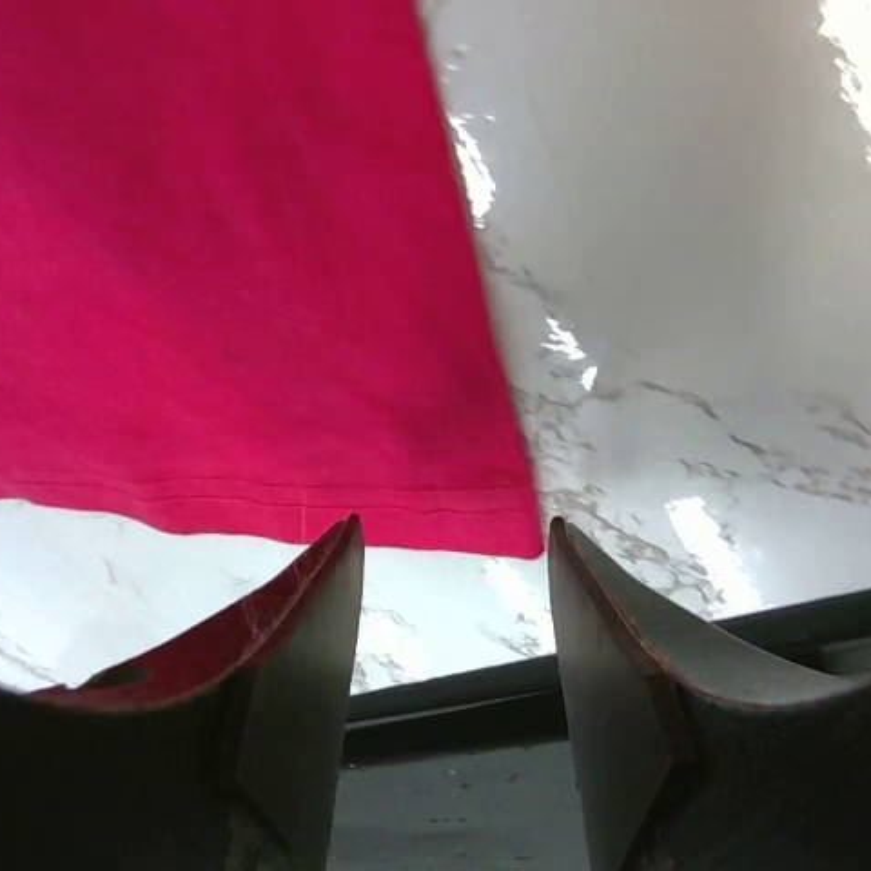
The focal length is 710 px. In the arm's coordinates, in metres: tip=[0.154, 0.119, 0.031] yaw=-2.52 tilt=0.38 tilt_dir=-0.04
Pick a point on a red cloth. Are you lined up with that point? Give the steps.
Red cloth: pixel (185, 289)
Where the gripper would land: (483, 470)
Gap right in the image ≈ -0.067 m
Gap up in the image ≈ 0.040 m
Image right, in the arm's axes = (cos(yaw), sin(yaw)) = (cos(-2.52), sin(-2.52)) = (-0.813, -0.582)
Image up, in the arm's axes = (-sin(yaw), cos(yaw)) = (0.582, -0.813)
Move = gap right · image right + gap up · image up = -0.067 · (-0.813, -0.582) + 0.040 · (0.582, -0.813) = (0.078, 0.006) m
New position = tip + move = (0.154, 0.119) + (0.078, 0.006) = (0.232, 0.125) m
Length of the move = √(0.078² + 0.006²) = 0.078 m
Lined up (within 0.02 m)? 0.078 ≥ 0.02, so no
